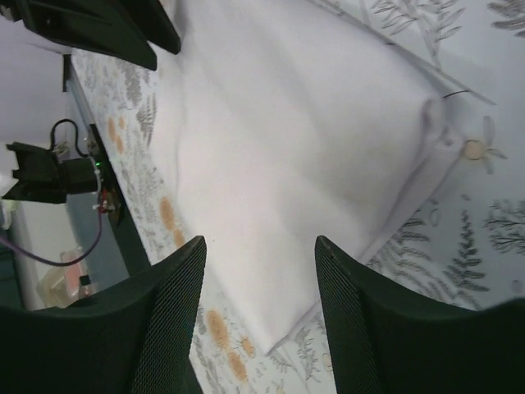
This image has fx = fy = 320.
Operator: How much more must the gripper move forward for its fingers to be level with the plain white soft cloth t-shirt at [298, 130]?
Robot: ~0.064 meters.
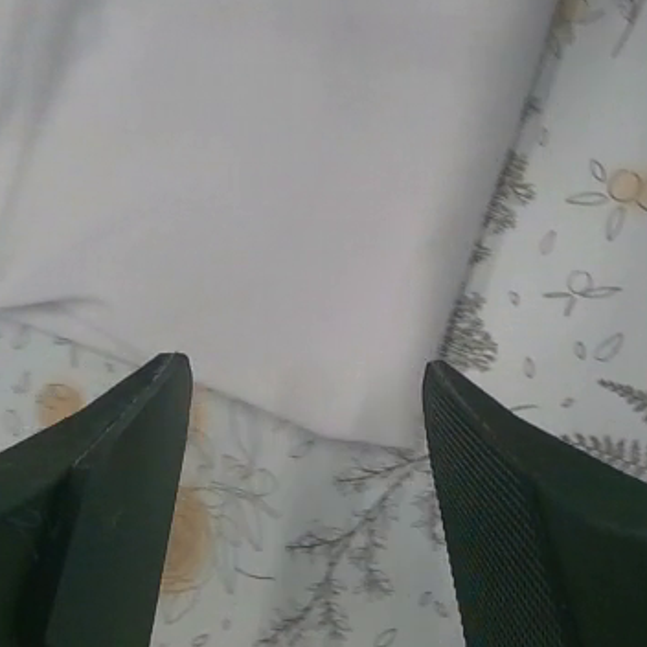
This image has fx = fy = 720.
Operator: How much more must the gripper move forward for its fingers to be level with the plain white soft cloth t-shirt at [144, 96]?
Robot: ~0.135 meters.
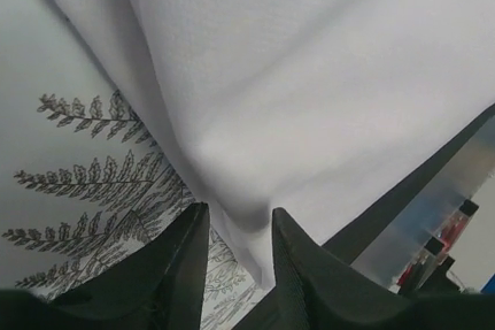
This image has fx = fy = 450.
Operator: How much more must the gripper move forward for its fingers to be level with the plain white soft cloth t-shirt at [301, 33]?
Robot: ~0.014 meters.
